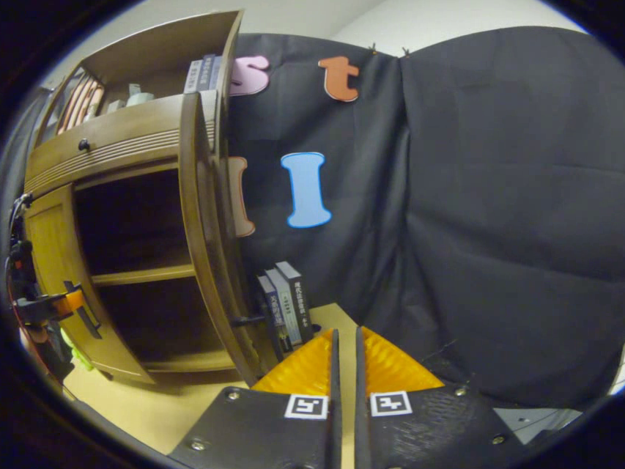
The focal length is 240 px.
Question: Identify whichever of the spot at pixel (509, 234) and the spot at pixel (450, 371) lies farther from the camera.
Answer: the spot at pixel (450, 371)

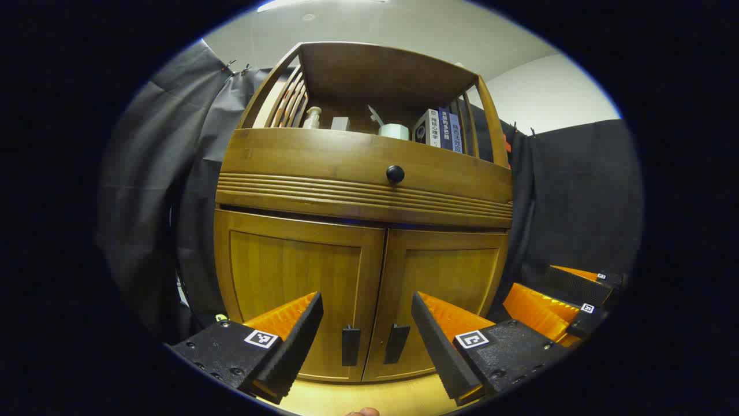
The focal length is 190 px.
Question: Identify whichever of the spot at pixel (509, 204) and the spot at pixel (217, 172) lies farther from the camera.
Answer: the spot at pixel (217, 172)

